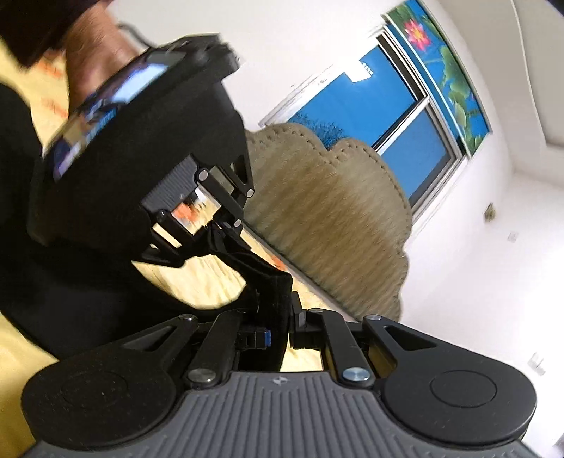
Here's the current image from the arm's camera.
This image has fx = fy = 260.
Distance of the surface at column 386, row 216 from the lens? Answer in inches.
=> Roughly 59.2 in
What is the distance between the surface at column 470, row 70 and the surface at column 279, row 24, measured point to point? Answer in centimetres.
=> Roughly 149.3 cm
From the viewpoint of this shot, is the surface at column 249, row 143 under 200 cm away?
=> Yes
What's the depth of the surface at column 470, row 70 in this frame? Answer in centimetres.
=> Roughly 130.5 cm
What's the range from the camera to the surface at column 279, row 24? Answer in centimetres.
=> Roughly 102.1 cm
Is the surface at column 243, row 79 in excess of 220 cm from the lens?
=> No
